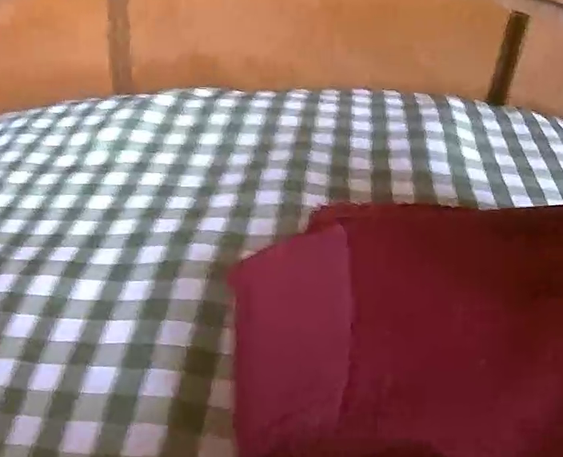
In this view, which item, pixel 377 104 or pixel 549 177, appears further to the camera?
pixel 377 104

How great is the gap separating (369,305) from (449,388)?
0.122 feet

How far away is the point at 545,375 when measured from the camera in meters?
0.129

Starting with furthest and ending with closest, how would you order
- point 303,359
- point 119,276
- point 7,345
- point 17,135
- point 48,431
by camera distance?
point 17,135 > point 119,276 > point 7,345 > point 48,431 > point 303,359

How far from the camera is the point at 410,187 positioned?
1.068ft

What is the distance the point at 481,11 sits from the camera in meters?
0.418

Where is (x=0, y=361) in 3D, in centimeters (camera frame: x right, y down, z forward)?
(-13.9, 5.4, 20.7)

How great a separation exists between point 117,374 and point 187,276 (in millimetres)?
69

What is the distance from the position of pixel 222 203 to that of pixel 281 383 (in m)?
0.181

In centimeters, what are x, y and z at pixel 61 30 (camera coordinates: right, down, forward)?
(-24.5, -23.1, 48.1)

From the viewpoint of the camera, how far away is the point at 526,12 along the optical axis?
0.407 m

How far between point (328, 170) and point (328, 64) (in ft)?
0.606

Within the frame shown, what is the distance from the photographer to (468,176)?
341 mm

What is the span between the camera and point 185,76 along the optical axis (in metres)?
0.501

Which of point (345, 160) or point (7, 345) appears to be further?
point (345, 160)

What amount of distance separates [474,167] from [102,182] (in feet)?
0.888

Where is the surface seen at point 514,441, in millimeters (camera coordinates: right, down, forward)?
(64, 57, 116)

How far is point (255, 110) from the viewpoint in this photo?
0.419 metres

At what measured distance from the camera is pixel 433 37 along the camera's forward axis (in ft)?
1.452

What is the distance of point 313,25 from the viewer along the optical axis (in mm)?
457

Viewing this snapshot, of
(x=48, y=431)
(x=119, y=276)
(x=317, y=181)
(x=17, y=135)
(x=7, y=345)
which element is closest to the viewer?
(x=48, y=431)

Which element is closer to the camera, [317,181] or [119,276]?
[119,276]

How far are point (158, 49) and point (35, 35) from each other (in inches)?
6.08
